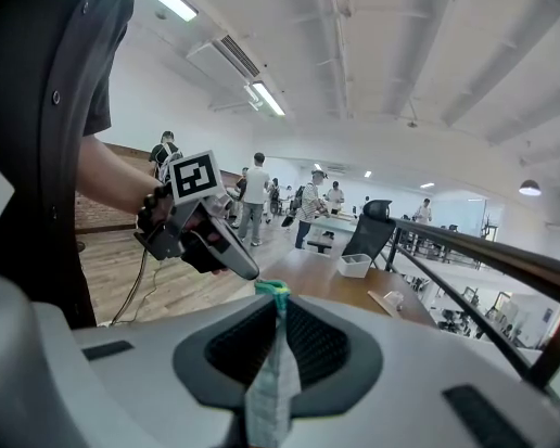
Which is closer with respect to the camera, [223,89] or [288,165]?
[223,89]

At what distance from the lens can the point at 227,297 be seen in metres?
1.471

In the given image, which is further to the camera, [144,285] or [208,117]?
[208,117]

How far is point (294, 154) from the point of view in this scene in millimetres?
4327

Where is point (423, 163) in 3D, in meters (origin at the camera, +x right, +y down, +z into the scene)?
(3.579, -1.452, 3.093)

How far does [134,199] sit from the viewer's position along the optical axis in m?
0.173

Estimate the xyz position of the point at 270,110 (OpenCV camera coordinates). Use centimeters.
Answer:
(-24.1, -292.8, 362.8)

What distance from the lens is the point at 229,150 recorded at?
3.931 metres

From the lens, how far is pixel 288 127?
419.4 centimetres

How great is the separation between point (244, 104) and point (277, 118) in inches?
65.11

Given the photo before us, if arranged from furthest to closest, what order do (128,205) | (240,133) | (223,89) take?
1. (240,133)
2. (223,89)
3. (128,205)

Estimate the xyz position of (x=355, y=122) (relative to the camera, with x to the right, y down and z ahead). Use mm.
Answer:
(1957, -2610, 3520)

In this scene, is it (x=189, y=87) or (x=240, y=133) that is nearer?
(x=189, y=87)

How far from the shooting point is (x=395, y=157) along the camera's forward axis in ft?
11.032

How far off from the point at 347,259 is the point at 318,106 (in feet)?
13.515

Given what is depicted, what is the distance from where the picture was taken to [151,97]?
188.3cm

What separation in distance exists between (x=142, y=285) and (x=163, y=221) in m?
1.698

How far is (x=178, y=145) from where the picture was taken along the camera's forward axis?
8.775ft

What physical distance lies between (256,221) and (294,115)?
323.7cm

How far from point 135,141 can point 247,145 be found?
3124 mm

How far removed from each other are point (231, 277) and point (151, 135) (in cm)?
273.5

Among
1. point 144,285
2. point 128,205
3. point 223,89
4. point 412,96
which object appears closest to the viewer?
point 128,205

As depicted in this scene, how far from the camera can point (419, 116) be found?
8.803 ft
